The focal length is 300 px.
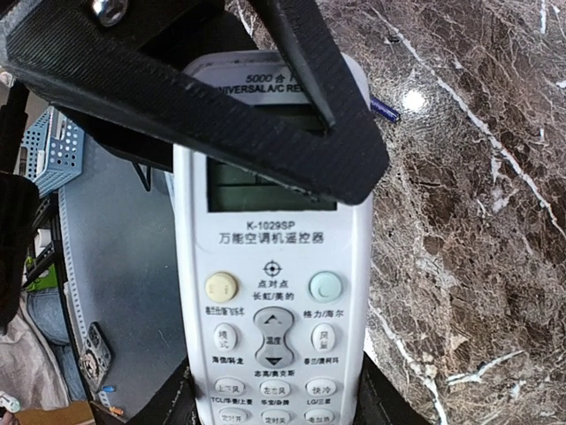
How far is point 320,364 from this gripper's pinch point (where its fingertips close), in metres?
0.03

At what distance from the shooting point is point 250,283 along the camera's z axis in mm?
70

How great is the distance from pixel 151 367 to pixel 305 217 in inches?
16.60

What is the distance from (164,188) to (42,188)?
39.4 cm

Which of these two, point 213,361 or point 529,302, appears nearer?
point 213,361

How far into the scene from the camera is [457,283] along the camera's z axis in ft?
0.68

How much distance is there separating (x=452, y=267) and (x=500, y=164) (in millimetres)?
94

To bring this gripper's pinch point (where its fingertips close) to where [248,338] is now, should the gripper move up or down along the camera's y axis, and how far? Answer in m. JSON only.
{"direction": "up", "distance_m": 0.021}

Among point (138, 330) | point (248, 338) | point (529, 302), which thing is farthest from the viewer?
point (138, 330)

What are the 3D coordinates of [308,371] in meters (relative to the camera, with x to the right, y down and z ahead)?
(0.009, 0.041, 0.071)

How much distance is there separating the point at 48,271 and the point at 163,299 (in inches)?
21.92

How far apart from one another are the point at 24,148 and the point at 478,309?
935 millimetres

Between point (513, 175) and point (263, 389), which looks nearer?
point (263, 389)

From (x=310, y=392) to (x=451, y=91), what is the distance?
253mm

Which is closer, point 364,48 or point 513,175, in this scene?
point 513,175

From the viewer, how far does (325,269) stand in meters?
0.07

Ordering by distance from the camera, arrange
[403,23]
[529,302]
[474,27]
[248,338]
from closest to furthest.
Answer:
[248,338] → [529,302] → [474,27] → [403,23]

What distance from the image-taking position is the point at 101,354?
0.43 meters

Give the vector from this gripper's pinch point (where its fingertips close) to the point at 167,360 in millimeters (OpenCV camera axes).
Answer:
(-144, 146, 264)

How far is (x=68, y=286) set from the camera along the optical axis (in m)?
0.52

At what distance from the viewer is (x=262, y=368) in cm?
7.1

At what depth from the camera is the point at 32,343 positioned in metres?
0.63

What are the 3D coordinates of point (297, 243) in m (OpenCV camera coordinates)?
(0.005, 0.007, 0.069)

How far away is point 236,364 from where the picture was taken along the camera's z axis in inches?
2.80

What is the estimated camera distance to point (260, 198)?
0.224 feet

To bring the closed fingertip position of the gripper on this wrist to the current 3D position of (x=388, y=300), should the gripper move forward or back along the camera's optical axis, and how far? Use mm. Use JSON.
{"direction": "forward", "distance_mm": 142}

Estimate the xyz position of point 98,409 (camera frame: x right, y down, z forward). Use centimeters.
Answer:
(-36.6, 40.7, 46.5)
